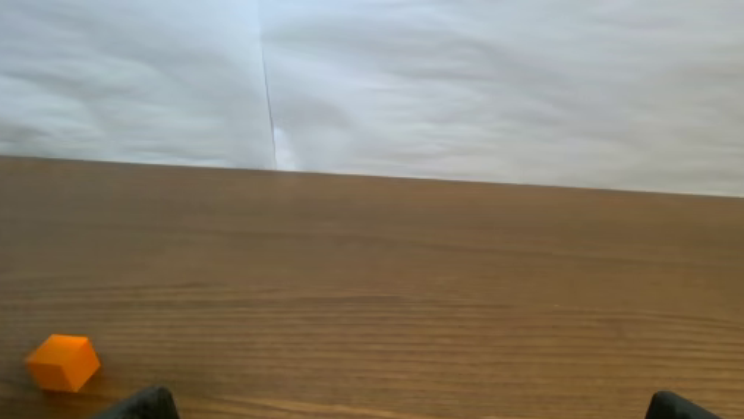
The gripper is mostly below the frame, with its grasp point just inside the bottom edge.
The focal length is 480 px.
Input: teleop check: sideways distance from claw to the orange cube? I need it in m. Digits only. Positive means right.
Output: -0.229
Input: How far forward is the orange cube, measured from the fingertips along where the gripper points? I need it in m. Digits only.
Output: 0.166
